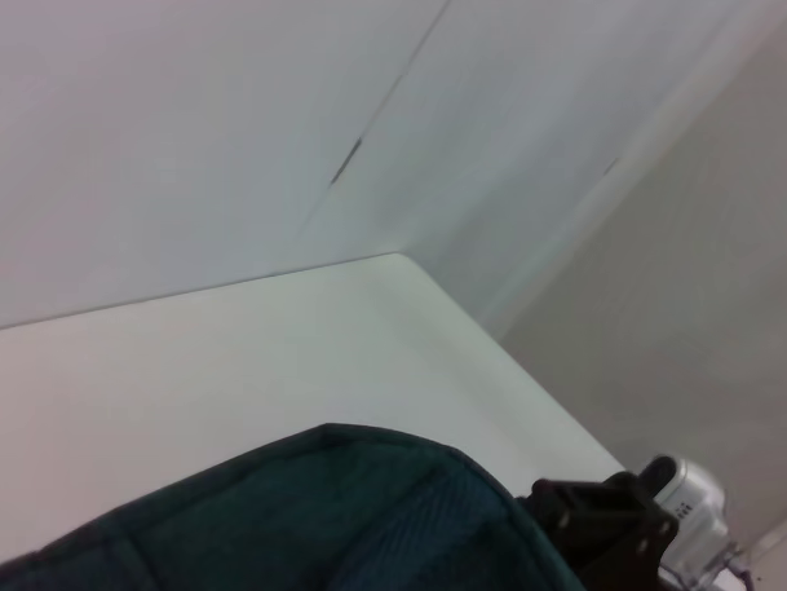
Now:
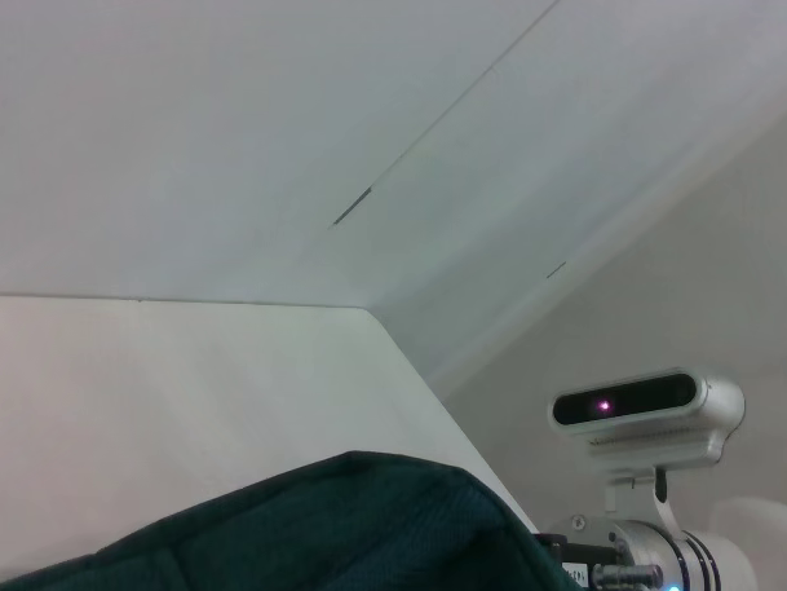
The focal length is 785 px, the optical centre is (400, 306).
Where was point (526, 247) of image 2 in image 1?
[569, 152]
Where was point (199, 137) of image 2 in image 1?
[141, 137]
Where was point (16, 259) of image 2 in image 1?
out of view
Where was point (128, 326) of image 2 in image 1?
[133, 330]
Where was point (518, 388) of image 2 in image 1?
[597, 292]
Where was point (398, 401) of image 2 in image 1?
[442, 344]
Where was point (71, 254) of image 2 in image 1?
[49, 275]
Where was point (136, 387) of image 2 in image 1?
[145, 392]
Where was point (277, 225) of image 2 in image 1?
[266, 199]
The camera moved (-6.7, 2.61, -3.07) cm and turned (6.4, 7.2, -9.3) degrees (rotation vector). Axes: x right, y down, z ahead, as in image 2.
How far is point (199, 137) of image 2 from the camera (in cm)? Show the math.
Same point in image 1: (141, 137)
Lens distortion: small
With the camera's turn undone = (141, 137) rotated by (-6.4, -7.2, 9.3) degrees = (59, 172)
Shift in x = 59 - 199 = -140 px
Pixels from centre = 59 - 400 = -341 px
Depth = (focal length · move right - pixels from centre · move ahead) / shift = (785 · (-6.7) - (-341) · (-3.07)) / (-140) = (-5259.5 - 1046.87) / (-140) = -6306.37 / (-140) = 45.0 cm
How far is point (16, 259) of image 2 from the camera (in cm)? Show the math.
Same point in image 1: out of view, so can't triangulate
Estimated depth ≈ 44.3 cm
